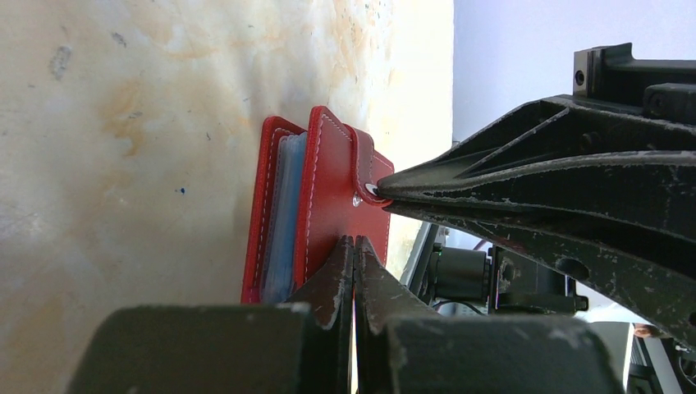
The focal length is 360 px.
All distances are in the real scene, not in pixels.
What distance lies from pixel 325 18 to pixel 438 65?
0.958 feet

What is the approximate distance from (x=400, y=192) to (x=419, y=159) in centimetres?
21.8

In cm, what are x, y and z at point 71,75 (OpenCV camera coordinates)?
(-5.2, -2.2, 6.5)

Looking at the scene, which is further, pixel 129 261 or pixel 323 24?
pixel 323 24

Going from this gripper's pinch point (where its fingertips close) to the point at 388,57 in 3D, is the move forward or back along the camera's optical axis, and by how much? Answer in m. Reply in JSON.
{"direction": "forward", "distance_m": 0.090}

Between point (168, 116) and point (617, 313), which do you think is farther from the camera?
point (617, 313)

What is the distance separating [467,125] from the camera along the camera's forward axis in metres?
0.638

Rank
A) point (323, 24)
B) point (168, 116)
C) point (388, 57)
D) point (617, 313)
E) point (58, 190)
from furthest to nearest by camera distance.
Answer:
point (617, 313) → point (388, 57) → point (323, 24) → point (168, 116) → point (58, 190)

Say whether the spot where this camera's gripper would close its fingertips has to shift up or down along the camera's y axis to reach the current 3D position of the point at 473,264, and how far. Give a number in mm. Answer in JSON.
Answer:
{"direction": "down", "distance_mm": 54}

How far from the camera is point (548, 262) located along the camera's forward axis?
11.7cm

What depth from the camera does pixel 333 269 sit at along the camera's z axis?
0.103m

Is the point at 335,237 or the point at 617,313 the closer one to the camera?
the point at 335,237

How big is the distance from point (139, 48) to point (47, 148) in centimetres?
2.9

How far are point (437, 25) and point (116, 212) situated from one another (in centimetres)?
39.2

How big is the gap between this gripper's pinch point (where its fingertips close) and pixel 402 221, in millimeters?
168

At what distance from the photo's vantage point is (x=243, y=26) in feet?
0.348

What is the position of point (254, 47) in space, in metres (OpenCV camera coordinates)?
(-0.032, -0.047, 0.111)

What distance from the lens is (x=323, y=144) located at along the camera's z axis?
0.118 m

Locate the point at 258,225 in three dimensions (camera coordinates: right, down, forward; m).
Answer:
(-0.032, 0.010, 0.120)

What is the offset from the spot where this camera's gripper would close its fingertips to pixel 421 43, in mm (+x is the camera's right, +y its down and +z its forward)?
(62, -161, 177)

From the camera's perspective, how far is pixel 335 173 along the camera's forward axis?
12.9 cm

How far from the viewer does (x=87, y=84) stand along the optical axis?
6.7cm

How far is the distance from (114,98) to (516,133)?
14.4 centimetres

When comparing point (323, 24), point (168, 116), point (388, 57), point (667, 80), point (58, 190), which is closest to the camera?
point (58, 190)

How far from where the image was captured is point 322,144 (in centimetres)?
11.7

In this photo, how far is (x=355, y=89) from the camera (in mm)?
191

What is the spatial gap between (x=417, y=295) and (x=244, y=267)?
256 mm
